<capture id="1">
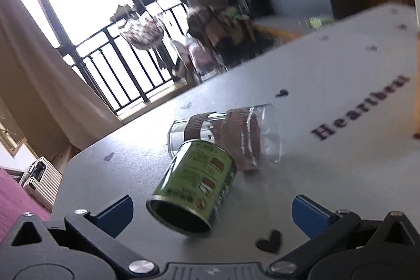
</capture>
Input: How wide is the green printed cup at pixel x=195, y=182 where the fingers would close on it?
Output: ~66 millimeters
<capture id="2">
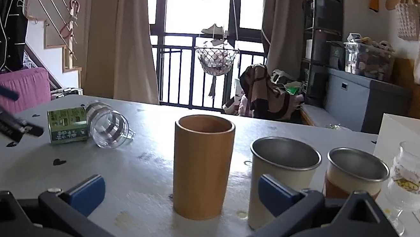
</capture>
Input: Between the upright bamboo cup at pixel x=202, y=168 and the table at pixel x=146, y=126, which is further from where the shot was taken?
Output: The table
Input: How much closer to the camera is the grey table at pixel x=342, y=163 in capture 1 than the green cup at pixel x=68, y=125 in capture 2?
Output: 175 millimeters
